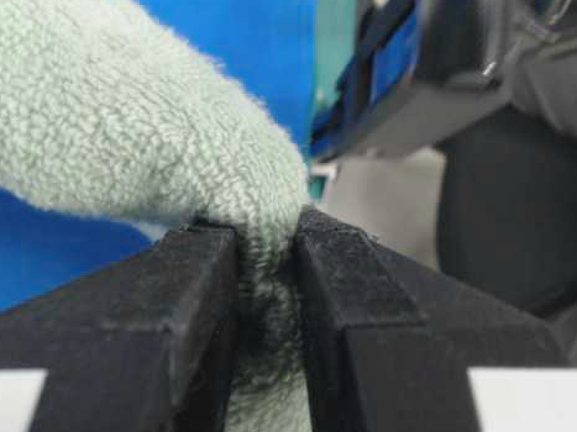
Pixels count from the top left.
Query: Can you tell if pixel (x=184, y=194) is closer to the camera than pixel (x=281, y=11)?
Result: yep
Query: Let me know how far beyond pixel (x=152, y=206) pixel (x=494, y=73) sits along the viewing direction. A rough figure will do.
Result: 6 cm
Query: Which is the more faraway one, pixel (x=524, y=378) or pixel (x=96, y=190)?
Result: pixel (x=96, y=190)
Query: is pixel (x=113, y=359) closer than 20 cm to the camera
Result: yep
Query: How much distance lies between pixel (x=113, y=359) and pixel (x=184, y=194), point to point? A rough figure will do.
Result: 6 cm
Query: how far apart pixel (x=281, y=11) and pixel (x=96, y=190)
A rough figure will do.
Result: 31 cm
